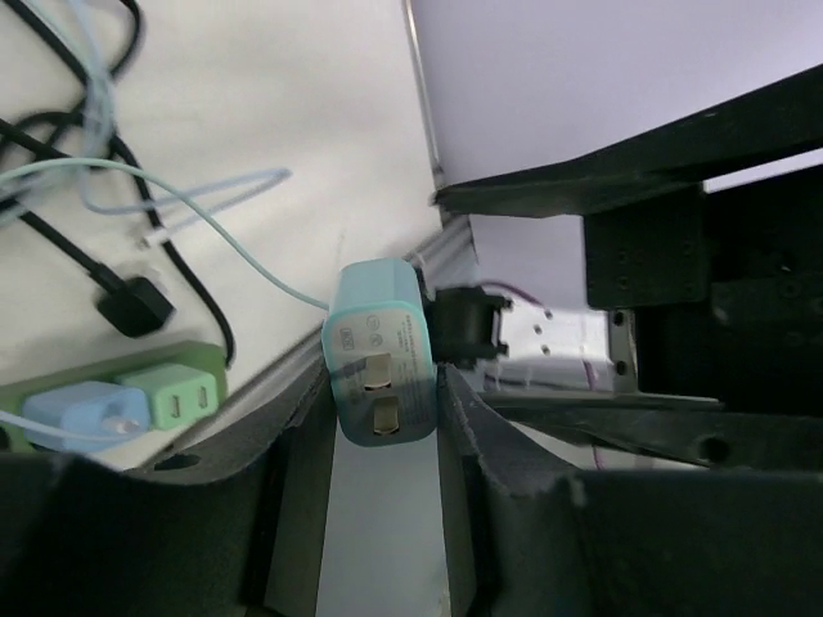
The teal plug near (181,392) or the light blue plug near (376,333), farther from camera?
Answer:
The teal plug.
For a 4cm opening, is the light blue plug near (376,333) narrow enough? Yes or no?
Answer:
Yes.
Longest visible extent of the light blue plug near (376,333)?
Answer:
About 5.3cm.
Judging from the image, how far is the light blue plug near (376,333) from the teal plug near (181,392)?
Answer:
About 20.3cm.
